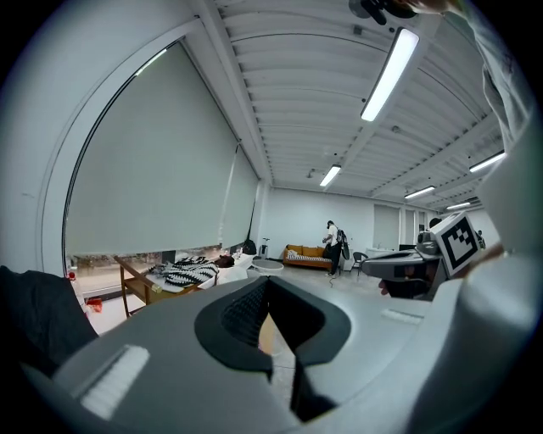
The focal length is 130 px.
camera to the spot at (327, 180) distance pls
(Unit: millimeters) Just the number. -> 3200
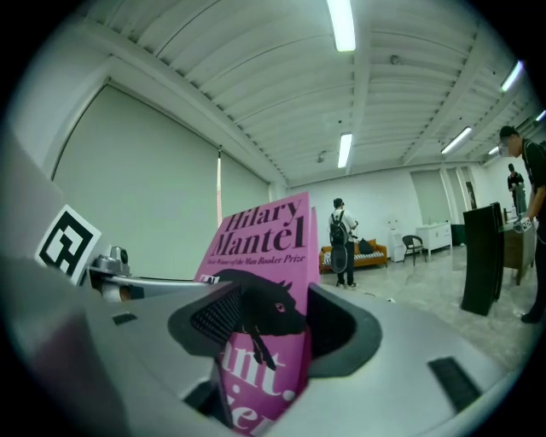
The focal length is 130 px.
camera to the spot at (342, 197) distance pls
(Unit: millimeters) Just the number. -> 3656
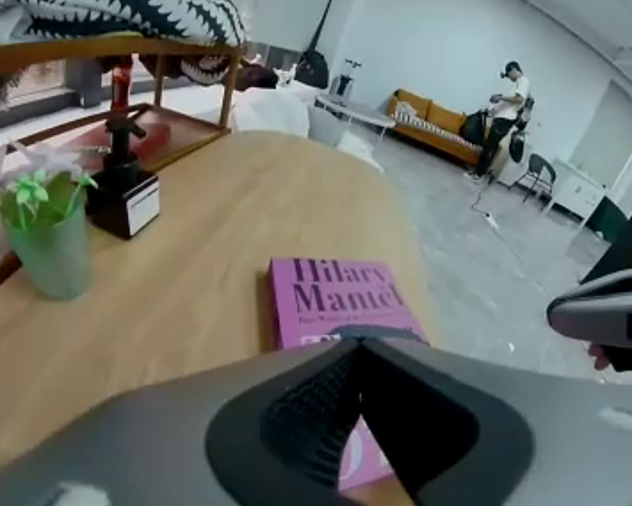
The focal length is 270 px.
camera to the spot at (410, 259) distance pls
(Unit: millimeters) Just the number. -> 450
